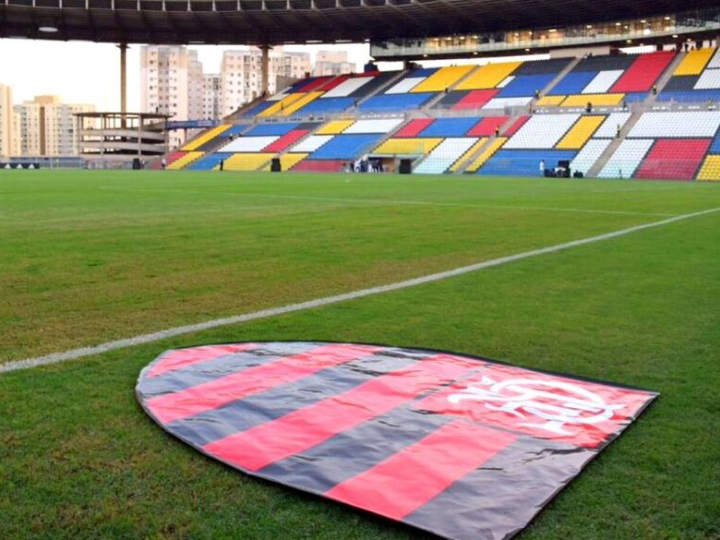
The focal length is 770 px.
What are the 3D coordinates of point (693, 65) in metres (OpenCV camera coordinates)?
(20.86, -12.84, 49.40)

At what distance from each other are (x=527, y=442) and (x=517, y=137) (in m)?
45.3

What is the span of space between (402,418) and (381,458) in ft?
1.63

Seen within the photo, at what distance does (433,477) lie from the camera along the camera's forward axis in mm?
2788

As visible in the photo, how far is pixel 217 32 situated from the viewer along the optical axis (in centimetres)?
6208

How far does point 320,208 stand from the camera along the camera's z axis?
50.8 feet

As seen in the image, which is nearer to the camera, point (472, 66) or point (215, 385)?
point (215, 385)

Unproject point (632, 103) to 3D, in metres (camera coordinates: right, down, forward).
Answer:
(16.22, -9.93, 46.84)

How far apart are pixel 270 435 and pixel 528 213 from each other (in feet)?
41.1

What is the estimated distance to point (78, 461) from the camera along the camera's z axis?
278 cm

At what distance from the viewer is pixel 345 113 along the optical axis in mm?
57665

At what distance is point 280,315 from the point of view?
5.50 meters

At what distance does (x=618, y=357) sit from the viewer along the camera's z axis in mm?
4561

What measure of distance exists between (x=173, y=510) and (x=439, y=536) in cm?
84

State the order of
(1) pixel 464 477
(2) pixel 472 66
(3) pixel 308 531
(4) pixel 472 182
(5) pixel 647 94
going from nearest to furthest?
(3) pixel 308 531, (1) pixel 464 477, (4) pixel 472 182, (5) pixel 647 94, (2) pixel 472 66

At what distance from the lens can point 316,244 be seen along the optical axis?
377 inches

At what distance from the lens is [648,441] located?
3.24 meters

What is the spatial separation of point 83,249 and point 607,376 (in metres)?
6.37

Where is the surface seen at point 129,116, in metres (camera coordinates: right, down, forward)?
(-23.02, -15.33, 76.29)

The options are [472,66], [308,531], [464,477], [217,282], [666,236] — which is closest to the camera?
[308,531]

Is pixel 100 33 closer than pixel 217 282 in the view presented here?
No

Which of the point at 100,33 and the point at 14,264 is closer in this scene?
the point at 14,264

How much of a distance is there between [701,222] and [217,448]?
41.1ft
